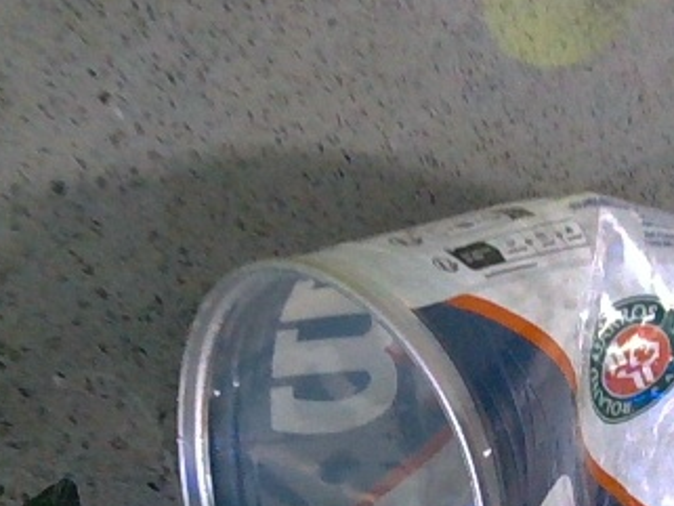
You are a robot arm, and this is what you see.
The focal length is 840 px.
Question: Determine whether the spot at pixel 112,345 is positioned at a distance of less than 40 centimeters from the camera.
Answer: yep

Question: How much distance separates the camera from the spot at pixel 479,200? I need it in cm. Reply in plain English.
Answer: I'd estimate 25.5 centimeters.

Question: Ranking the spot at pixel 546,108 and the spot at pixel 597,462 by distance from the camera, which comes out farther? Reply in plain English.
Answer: The spot at pixel 546,108, by depth.

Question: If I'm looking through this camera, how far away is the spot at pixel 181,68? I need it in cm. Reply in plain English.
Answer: 20.0 centimeters or so.

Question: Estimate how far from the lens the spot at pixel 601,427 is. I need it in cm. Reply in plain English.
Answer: 15.0 centimeters from the camera.

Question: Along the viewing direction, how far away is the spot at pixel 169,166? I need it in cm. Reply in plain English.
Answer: I'd estimate 18.7 centimeters.

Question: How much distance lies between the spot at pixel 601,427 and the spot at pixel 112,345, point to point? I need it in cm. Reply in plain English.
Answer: 9.4 centimeters or so.

